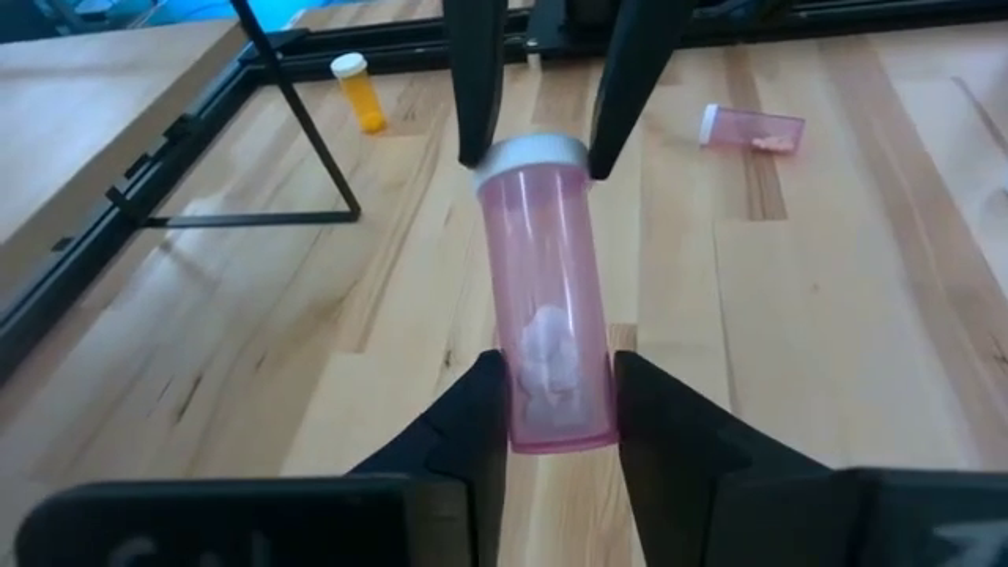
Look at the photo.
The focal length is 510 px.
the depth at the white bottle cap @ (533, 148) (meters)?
0.102

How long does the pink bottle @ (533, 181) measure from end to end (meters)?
0.062

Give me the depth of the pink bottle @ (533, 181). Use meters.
0.103

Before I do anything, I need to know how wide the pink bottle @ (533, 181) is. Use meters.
0.022

